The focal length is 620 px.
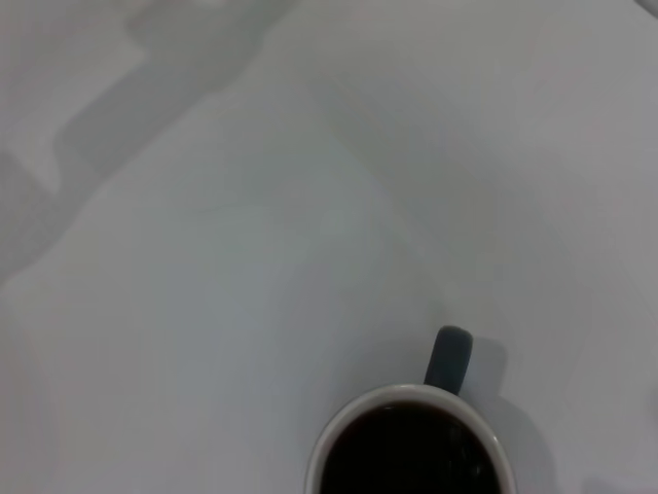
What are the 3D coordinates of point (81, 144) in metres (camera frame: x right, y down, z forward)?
(-0.171, -0.070, 0.423)

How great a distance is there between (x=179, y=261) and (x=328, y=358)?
111 mm

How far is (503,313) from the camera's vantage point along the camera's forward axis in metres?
0.347

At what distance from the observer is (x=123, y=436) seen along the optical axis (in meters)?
0.342

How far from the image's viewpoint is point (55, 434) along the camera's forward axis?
1.136 ft

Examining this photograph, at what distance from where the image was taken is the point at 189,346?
14.10 inches

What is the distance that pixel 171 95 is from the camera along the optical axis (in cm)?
43.3

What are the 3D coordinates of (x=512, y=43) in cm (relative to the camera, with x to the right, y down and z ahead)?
(11.8, -13.7, 41.9)

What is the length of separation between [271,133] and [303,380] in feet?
0.543

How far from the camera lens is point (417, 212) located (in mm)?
377

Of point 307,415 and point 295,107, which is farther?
point 295,107

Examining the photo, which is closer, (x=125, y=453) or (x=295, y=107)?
(x=125, y=453)

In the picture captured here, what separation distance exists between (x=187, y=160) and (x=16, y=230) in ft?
0.382

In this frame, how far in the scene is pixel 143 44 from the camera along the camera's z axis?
45.4cm

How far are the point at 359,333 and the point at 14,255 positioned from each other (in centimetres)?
22.3

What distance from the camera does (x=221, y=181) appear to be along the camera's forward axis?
401 mm

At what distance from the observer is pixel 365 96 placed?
0.415 m

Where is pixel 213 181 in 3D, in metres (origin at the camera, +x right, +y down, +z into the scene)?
(-0.079, -0.043, 0.401)

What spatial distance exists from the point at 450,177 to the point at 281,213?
4.22 inches

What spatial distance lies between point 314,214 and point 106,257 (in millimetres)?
131

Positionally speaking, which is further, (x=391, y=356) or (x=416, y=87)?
(x=416, y=87)
